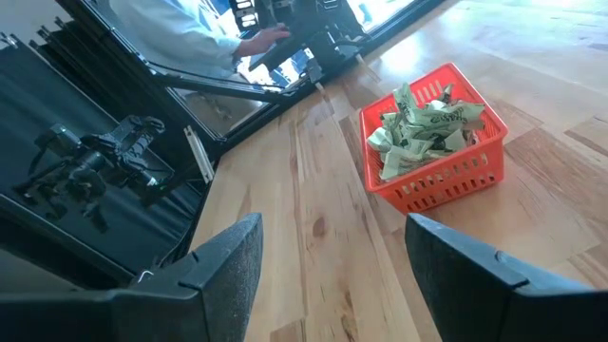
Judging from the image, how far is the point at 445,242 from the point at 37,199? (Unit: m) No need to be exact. 0.86 metres.
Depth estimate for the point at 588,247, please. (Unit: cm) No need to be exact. 19 centimetres.
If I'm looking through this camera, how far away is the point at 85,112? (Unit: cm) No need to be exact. 210 centimetres.
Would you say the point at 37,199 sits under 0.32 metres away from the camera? Nope.
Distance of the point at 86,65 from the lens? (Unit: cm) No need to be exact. 207 centimetres.
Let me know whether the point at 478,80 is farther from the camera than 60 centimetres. Nope.
